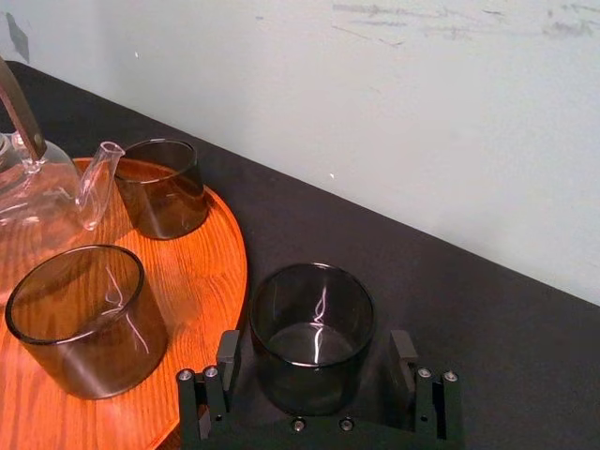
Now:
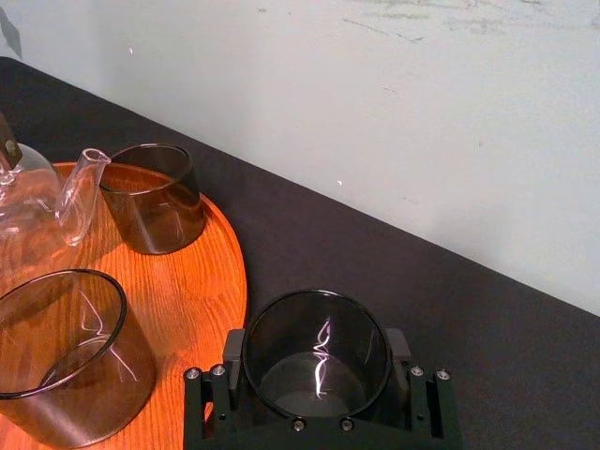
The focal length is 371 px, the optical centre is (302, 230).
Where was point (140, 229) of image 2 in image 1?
[149, 216]
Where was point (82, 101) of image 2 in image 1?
[88, 102]
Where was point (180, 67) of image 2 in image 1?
[183, 69]
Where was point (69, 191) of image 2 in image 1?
[87, 180]
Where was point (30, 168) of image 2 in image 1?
[53, 160]
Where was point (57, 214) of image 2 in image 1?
[77, 200]
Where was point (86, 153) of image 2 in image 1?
[104, 145]
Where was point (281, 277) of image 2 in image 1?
[278, 259]
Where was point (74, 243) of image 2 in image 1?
[91, 227]
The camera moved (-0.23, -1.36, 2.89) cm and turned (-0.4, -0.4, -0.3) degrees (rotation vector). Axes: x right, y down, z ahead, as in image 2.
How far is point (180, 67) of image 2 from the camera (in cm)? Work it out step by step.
Match in image 1: (183, 69)
Lens distortion: small
Without the rotation = (183, 69) rotated by (0.4, 0.4, 0.3) degrees = (186, 66)
Parallax in x = 186 − 180 = 6 px, too small to triangulate
Depth by eye ≈ 39.7 cm
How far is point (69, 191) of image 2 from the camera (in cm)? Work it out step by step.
Match in image 1: (87, 180)
Lens distortion: small
Without the rotation = (87, 180) rotated by (0.4, 0.4, 0.3) degrees = (91, 176)
Parallax in x = 91 − 69 = 22 px
Pixels from centre = 91 − 302 = -211 px
Depth = (focal length × move right − pixels from centre × move ahead) ÷ parallax = (371 × (-0.23) − (-211) × 2.89) ÷ 22 = (-85.33 − (-609.79)) ÷ 22 = 524.46 ÷ 22 = 23.8 cm
